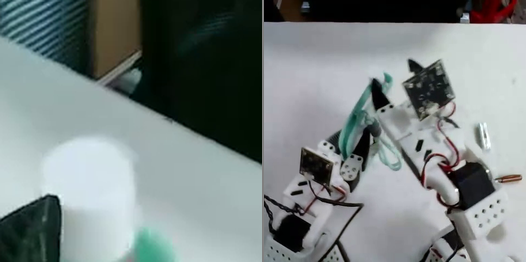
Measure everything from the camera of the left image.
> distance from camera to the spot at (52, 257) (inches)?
The camera is 5.2 in from the spot at (52, 257).
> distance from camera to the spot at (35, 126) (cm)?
Close to 52.0 cm.
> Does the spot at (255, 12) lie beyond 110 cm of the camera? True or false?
False.
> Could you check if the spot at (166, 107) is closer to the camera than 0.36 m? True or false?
False.
